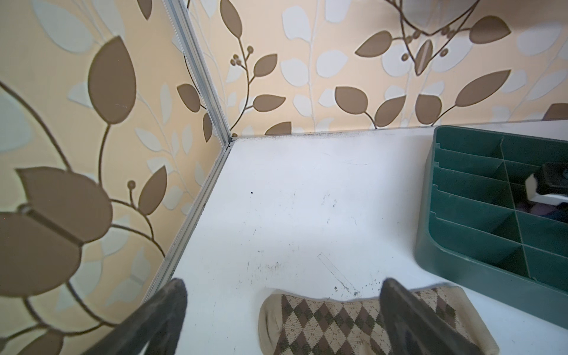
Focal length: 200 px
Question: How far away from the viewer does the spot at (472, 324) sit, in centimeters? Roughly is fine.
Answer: Approximately 26 cm.

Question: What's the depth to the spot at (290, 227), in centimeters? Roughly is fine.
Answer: The camera is 42 cm from the spot at (290, 227).

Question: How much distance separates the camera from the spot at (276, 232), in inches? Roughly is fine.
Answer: Depth: 16 in.

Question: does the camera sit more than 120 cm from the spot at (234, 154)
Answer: No

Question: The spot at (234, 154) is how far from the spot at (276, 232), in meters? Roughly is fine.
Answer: The distance is about 0.31 m.

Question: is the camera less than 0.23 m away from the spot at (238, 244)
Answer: No

